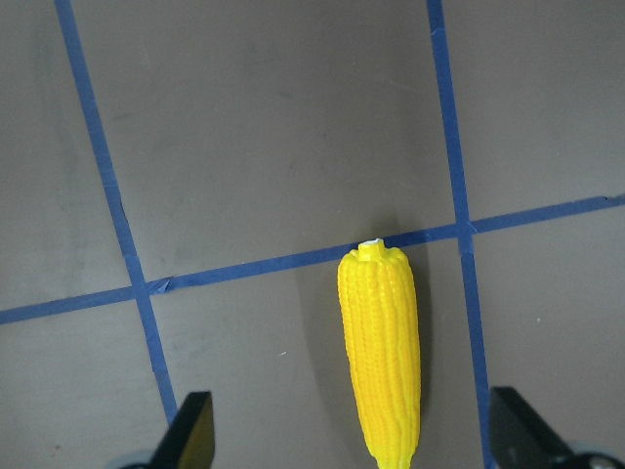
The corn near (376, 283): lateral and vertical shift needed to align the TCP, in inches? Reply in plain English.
Correction is 1.0 inches to the right and 0.6 inches up.
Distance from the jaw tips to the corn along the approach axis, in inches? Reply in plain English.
Approximately 5.1 inches.
